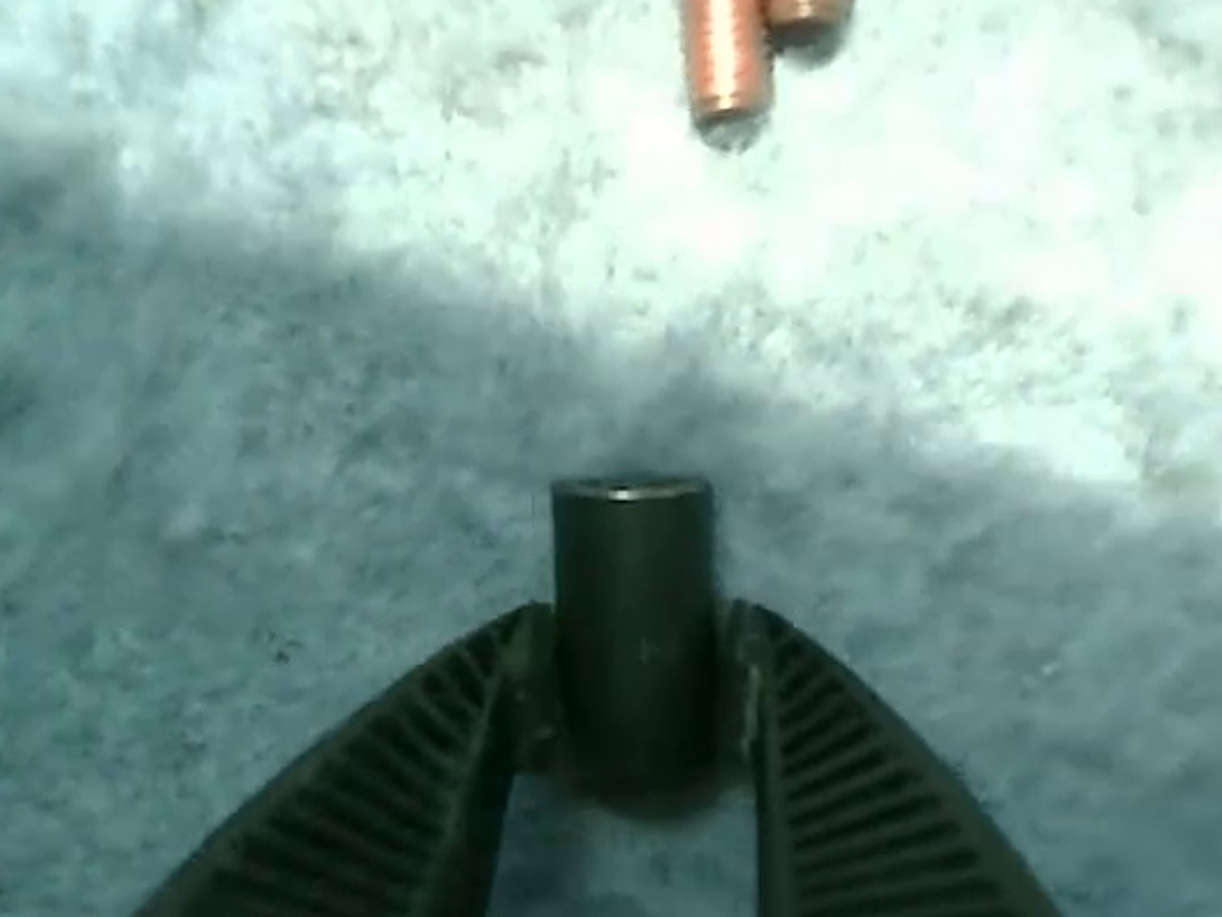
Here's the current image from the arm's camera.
Prompt: Give your best guess for how wide the dark upright sleeve located at (632, 547) is. (in metres)
Response: ~0.017 meters

Prompt: how long is the dark upright sleeve located at (632, 547) actually, not in the image
(in metres)
Response: ~0.035 meters

Prompt: what depth is the dark upright sleeve located at (632, 547) at
(in metres)
Response: ~0.108 meters

